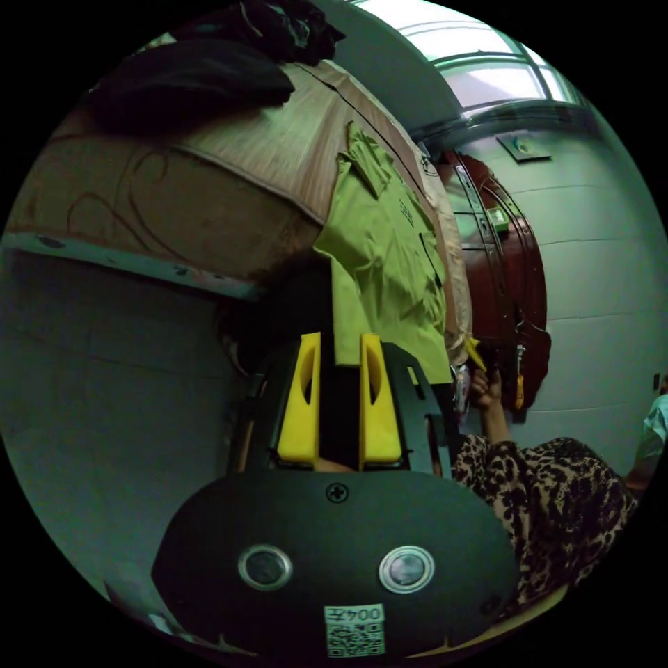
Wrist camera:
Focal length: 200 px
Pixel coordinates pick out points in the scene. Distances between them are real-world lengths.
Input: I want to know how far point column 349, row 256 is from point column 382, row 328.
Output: 18.7 centimetres
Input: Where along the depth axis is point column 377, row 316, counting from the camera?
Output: 43.7 centimetres
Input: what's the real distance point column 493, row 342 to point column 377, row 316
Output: 111.7 centimetres
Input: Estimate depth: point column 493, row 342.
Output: 103.6 centimetres
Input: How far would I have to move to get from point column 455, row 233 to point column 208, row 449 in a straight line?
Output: 194.4 centimetres
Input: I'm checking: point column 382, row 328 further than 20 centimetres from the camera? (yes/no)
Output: yes
